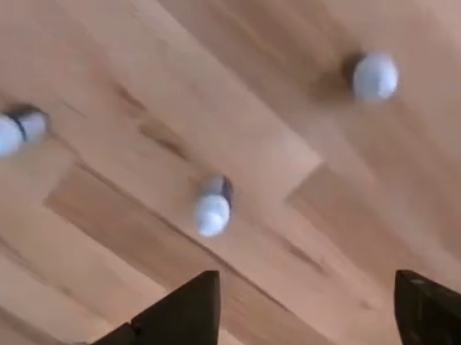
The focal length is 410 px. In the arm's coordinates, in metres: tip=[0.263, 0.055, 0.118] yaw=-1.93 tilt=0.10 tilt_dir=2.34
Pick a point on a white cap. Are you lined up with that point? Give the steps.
White cap: at (375, 75)
Spot straight below the gripper: (301, 149)
Offset right in the image ≈ 0.029 m
Offset up in the image ≈ 0.044 m
Image right, in the arm's axes = (cos(yaw), sin(yaw)) = (cos(-1.93), sin(-1.93)) = (-0.352, -0.936)
Image up, in the arm's axes = (-sin(yaw), cos(yaw)) = (0.936, -0.352)
Move = offset right · image right + offset up · image up = 0.029 · (-0.352, -0.936) + 0.044 · (0.936, -0.352) = (0.031, -0.043) m
Goal = tip + move = (0.263, 0.055) + (0.031, -0.043) = (0.294, 0.012) m
Distance to move = √(0.031² + (-0.043)²) = 0.053 m
Lined up (within 0.02 m)? 0.053 ≥ 0.02, so no
